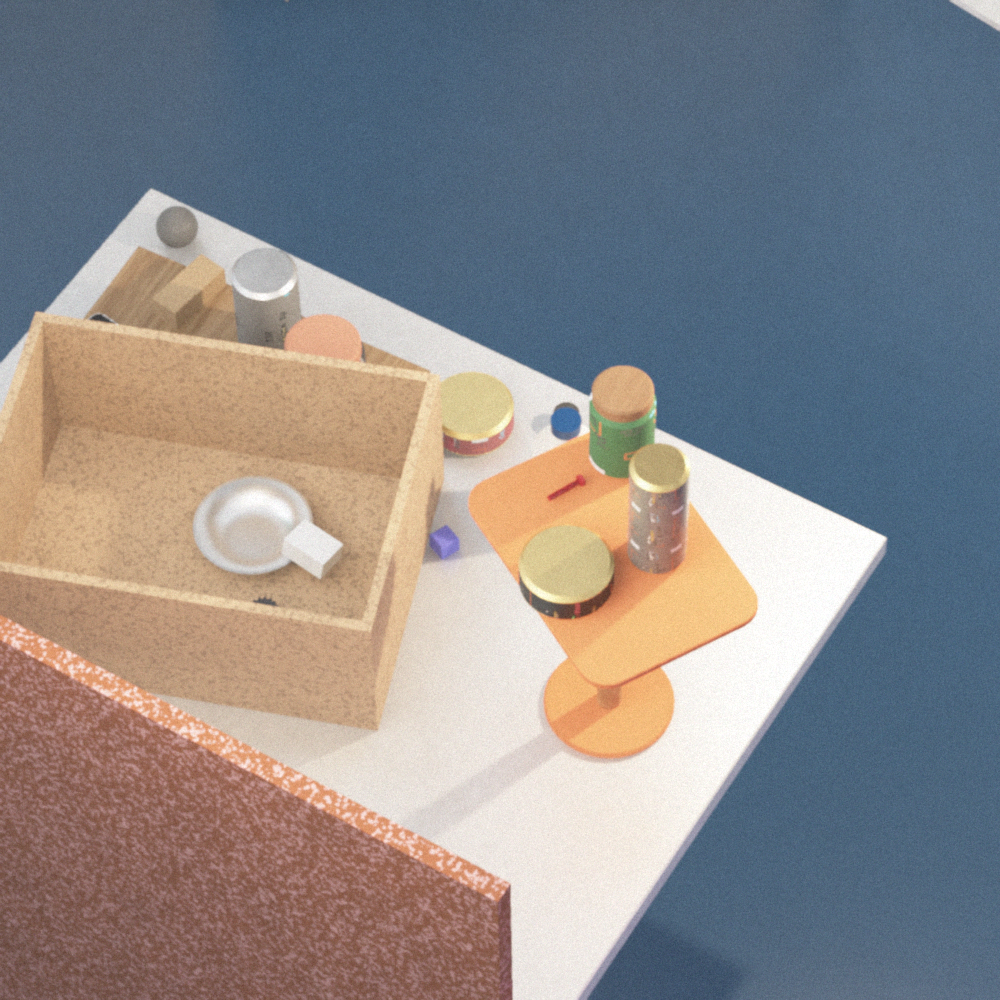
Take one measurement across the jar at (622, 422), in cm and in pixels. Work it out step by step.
Real span: about 5.9 cm
Edge pixels: (589, 422), (655, 422)
Span in pixels = 655 - 589 = 66 px
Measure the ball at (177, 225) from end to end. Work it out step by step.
Real span: about 4.2 cm
Edge pixels: (177, 206), (177, 247)
Span in pixels = 247 - 206 = 41 px
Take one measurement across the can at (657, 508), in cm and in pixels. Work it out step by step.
Real span: about 5.2 cm
Edge pixels: (628, 508), (688, 509)
Span in pixels = sqrt((688 - 628)^2 + (509 - 508)^2) = 60 px
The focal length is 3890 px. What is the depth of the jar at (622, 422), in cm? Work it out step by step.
Depth = focal length * real span / span in pixels = 3890 * 5.9 / 66 = 347.7 cm
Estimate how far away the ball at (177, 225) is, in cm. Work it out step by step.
Depth = focal length * real span / span in pixels = 3890 * 4.2 / 41 = 398.5 cm
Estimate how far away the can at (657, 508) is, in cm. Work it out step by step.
Depth = focal length * real span / span in pixels = 3890 * 5.2 / 60 = 337.1 cm
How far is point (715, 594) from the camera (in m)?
3.455
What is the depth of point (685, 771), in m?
3.647
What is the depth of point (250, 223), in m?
4.909
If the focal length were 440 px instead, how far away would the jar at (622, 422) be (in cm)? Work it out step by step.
Depth = focal length * real span / span in pixels = 440 * 5.9 / 66 = 39.3 cm
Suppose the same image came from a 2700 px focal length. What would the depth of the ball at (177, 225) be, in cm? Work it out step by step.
Depth = focal length * real span / span in pixels = 2700 * 4.2 / 41 = 276.6 cm
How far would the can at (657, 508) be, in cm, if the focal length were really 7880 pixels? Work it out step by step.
Depth = focal length * real span / span in pixels = 7880 * 5.2 / 60 = 682.9 cm
